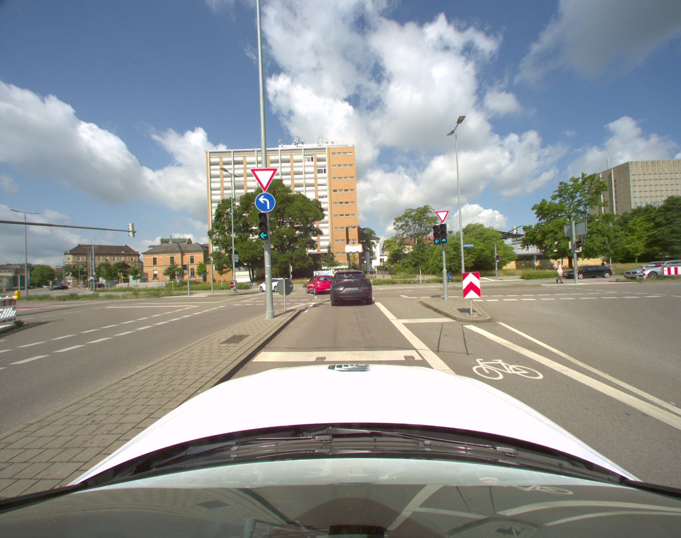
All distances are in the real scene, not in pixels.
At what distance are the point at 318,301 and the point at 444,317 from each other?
668 centimetres

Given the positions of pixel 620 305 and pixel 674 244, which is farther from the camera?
pixel 674 244

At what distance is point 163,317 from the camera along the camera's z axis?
1022cm

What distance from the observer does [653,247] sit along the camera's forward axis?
41367 mm

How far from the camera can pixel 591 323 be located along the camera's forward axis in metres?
6.43

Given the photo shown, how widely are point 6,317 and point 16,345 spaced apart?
5.31 meters

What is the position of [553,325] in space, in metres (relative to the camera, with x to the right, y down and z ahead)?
(5.16, 1.43, 6.31)

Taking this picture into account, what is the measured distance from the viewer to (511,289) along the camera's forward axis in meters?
15.6

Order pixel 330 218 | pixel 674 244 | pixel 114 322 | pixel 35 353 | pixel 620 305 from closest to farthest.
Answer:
pixel 35 353, pixel 620 305, pixel 114 322, pixel 674 244, pixel 330 218

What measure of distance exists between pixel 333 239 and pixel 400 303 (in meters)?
63.6

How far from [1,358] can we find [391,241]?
70.6 metres

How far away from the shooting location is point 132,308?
15.0m

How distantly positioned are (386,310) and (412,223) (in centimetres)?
5740

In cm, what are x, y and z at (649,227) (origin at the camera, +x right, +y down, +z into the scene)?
(5075, -665, 4249)

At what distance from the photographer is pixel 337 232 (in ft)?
241

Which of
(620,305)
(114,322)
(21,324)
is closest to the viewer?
(620,305)

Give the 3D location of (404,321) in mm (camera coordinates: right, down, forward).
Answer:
(1719, 1556, 7399)

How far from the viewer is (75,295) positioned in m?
29.5

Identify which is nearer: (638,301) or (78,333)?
(78,333)

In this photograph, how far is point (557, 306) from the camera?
884 cm

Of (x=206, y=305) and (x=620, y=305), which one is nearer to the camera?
(x=620, y=305)

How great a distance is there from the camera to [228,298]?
19101mm

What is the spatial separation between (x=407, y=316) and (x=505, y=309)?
3.56 m
